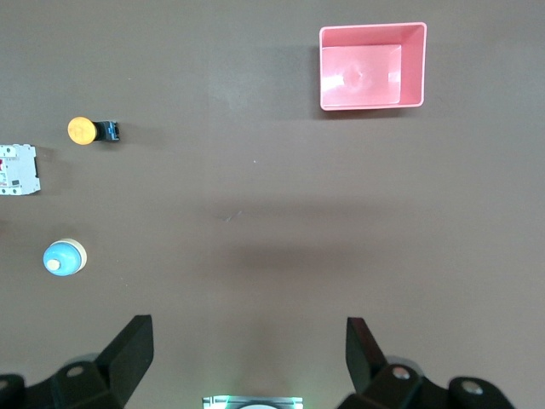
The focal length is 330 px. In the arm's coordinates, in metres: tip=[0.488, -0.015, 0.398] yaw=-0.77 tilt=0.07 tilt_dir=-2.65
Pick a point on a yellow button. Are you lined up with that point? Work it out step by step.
Yellow button: pixel (82, 129)
Where the gripper would land: (270, 197)
Gap right in the picture ≈ -0.264 m
Gap up in the picture ≈ 0.113 m
Picture right, in the arm's axes = (cos(yaw), sin(yaw)) = (cos(-0.77), sin(-0.77)) = (0.718, -0.696)
Picture up, in the arm's axes = (-sin(yaw), cos(yaw)) = (0.696, 0.718)
Move = gap right * picture right + gap up * picture up = -0.264 * (0.718, -0.696) + 0.113 * (0.696, 0.718) = (-0.111, 0.265) m
Goal = tip + move = (0.488, -0.015) + (-0.111, 0.265) = (0.377, 0.250) m
Distance to move = sqrt((-0.111)^2 + 0.265^2) = 0.287 m
Lined up (within 0.02 m)? 0.287 >= 0.02, so no
